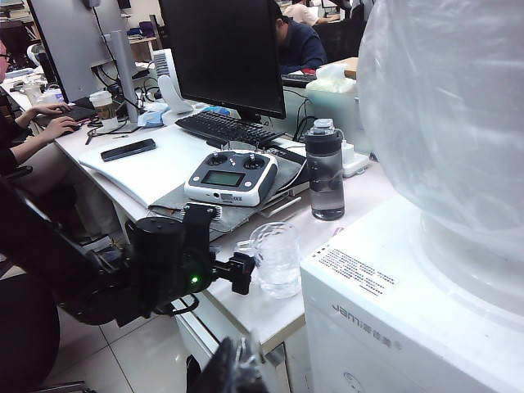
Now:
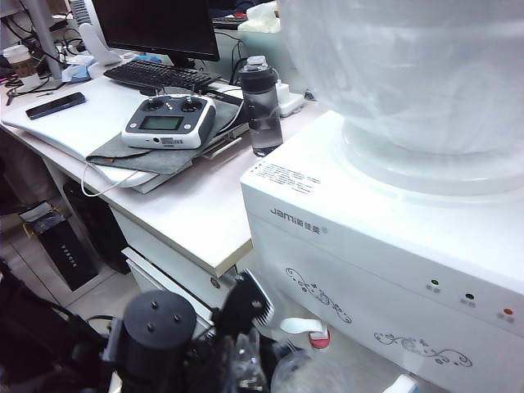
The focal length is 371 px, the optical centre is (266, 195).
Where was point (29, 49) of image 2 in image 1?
[112, 94]
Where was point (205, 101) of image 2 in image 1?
[267, 159]
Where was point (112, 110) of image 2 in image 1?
[178, 159]
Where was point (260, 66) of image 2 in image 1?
[327, 130]
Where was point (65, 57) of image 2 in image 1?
[142, 103]
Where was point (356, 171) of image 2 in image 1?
[438, 273]
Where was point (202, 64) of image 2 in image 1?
[268, 119]
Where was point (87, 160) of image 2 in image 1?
[149, 208]
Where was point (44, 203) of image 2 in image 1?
[106, 237]
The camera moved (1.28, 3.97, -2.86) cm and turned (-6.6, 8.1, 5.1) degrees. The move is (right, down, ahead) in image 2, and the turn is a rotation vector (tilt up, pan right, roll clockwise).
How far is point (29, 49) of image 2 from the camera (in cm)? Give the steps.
Match in image 1: (112, 94)
Lens distortion: small
Without the rotation = (112, 94) rotated by (6.6, -8.1, -5.1) degrees = (27, 55)
Disparity in y = 55 - 49 = 6 px, too small to triangulate
Depth by eye: about 146.7 cm
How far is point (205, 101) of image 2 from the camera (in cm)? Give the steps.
Match in image 1: (267, 159)
Lens distortion: small
Without the rotation = (267, 159) rotated by (6.6, -8.1, -5.1) degrees = (209, 117)
Disparity in y = 117 - 101 = 16 px
Pixels from centre = 117 - 195 = -78 px
Depth = (focal length * move down - pixels from centre * move ahead) / disparity = (371 * 3.97 - (-78) * (-2.86)) / 16 = (1472.87 - 223.08) / 16 = 1249.79 / 16 = 78.1 cm
